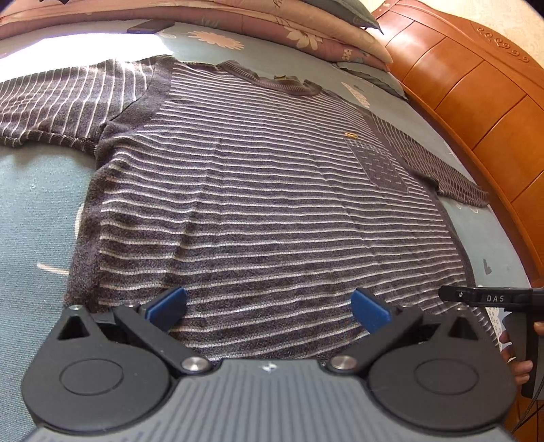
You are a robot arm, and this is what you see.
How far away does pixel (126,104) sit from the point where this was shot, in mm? 213 mm.
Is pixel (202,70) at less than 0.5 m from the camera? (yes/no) Yes.
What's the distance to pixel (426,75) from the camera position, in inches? 33.4 in.
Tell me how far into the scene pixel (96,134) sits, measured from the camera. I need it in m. 0.174 m.
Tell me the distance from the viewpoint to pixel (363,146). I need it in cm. 37.2 cm.
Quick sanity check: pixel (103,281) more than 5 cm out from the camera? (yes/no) Yes.
